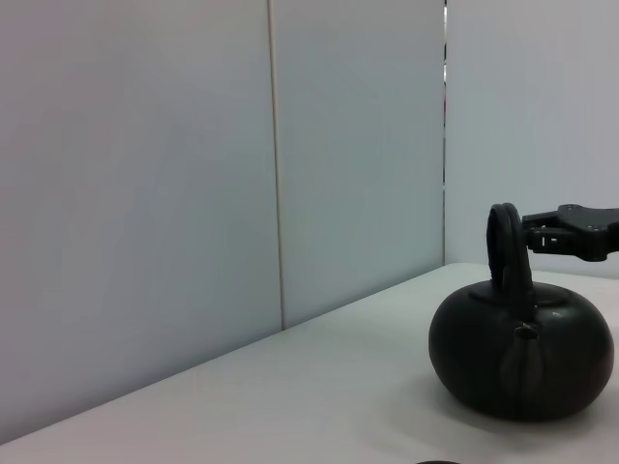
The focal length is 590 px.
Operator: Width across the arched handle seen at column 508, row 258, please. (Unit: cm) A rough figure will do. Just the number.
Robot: 3
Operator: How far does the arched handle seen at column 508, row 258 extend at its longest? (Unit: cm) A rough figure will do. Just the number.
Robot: 8
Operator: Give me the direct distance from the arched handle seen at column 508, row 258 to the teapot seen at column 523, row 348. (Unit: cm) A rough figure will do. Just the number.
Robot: 6
